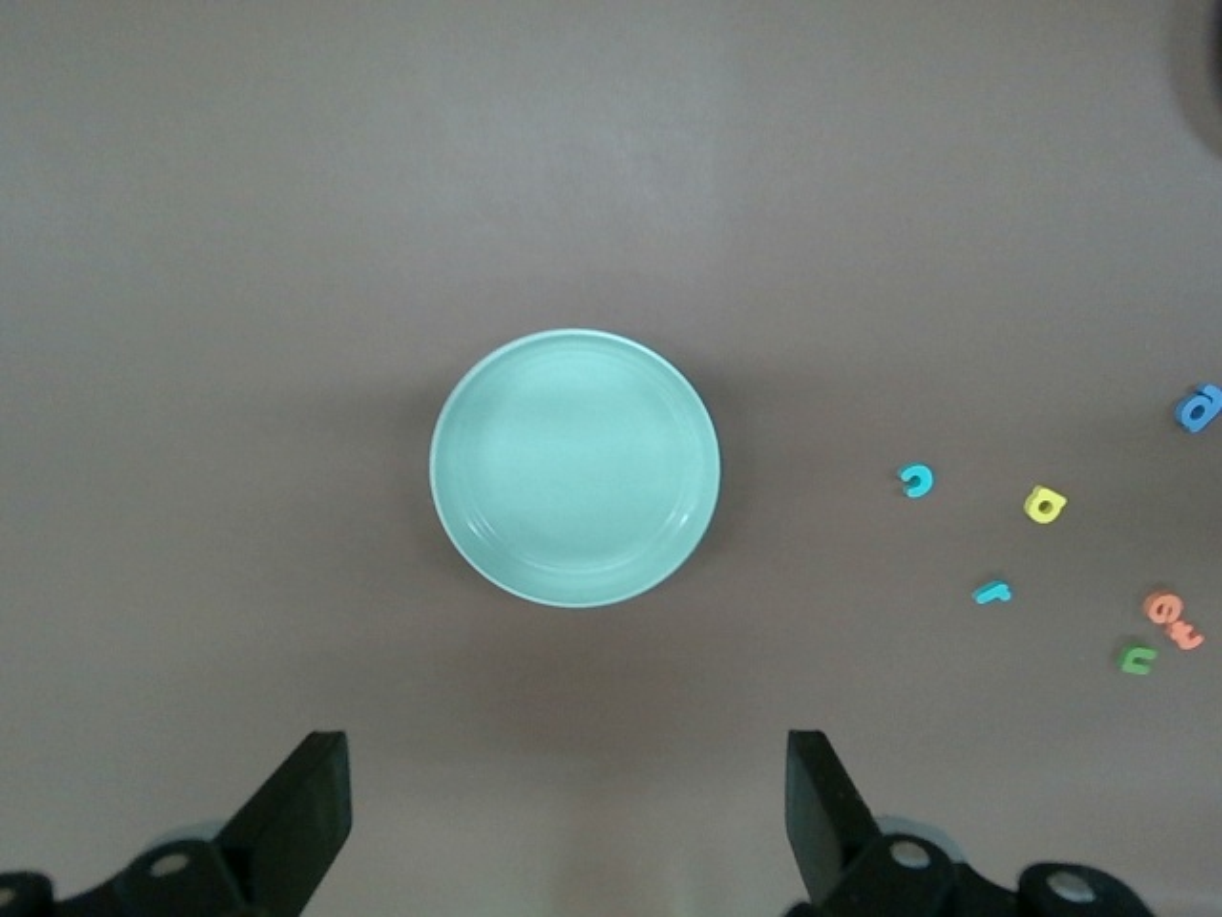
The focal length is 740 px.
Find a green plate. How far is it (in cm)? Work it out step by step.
Position in the image: (575, 467)
Edge pixels: (430, 468), (718, 468)
Apparent size = 718 - 430 = 288 px
Real size: about 19.7 cm
Distance = focal length * real size / apparent size = 740 * 19.7 / 288 = 50.6 cm
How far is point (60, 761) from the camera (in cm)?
57.4
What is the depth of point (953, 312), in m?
0.513
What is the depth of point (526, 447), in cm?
51.9
